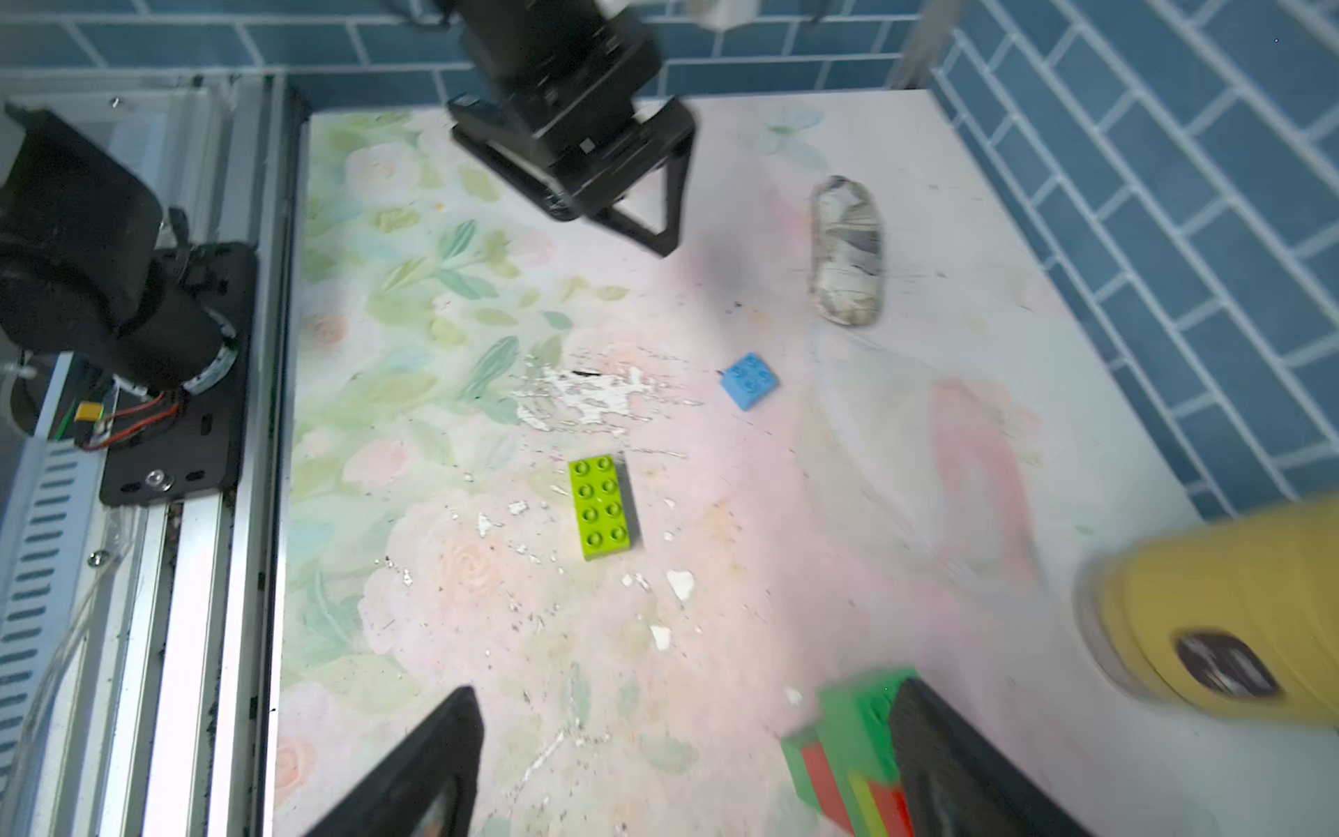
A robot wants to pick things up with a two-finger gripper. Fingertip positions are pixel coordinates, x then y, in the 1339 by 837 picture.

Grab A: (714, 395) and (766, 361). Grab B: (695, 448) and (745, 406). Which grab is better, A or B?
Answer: A

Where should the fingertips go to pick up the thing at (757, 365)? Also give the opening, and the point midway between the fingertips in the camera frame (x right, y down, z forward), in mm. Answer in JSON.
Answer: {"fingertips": [[722, 416], [765, 354]], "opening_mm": 73, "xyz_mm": [58, -38, 402]}

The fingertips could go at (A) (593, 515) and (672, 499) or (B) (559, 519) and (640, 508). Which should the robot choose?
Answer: B

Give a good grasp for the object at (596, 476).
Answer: [[561, 517], [634, 500]]

